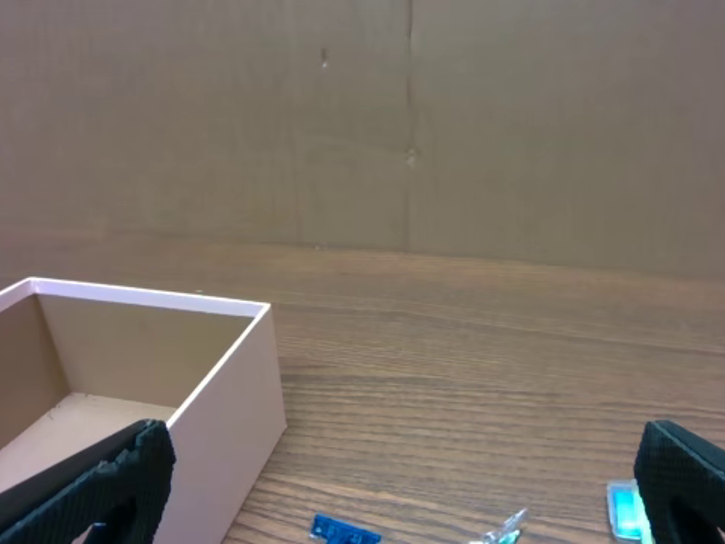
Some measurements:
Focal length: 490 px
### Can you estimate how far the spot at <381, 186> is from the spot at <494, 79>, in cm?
18.3cm

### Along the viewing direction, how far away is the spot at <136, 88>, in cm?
63.8cm

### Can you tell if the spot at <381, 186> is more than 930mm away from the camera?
Nope

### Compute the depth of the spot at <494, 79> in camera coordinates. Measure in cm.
53.2cm

